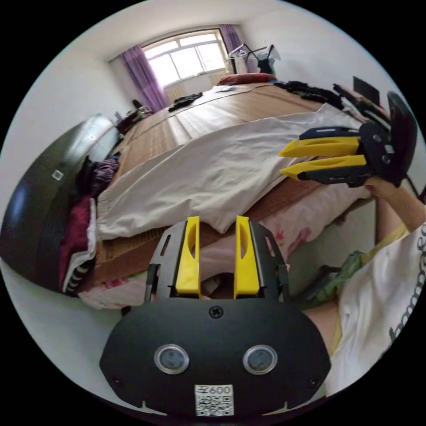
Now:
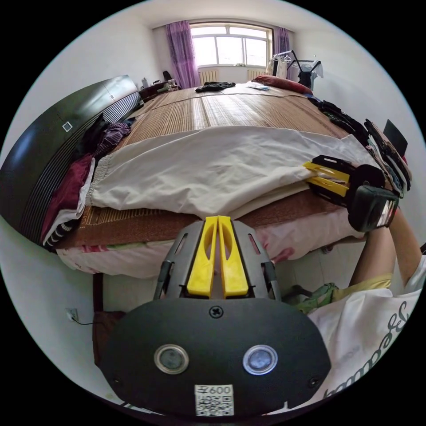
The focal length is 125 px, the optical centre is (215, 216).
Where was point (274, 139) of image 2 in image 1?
[256, 132]
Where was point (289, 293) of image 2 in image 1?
[318, 275]
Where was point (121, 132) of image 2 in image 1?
[111, 168]
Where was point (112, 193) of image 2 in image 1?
[118, 224]
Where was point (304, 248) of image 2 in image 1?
[319, 224]
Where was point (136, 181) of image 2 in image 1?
[138, 207]
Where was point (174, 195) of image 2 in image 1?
[178, 209]
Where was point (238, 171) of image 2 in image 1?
[232, 171]
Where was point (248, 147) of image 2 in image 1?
[234, 147]
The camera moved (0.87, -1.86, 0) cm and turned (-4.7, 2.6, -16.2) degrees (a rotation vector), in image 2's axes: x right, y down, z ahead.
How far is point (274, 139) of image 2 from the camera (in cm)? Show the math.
Same point in image 1: (256, 132)
Lens distortion: too large to triangulate
Estimated depth: about 49.2 cm
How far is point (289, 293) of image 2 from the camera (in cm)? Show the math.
Same point in image 1: (318, 275)
Lens distortion: too large to triangulate
Estimated depth: about 92.7 cm
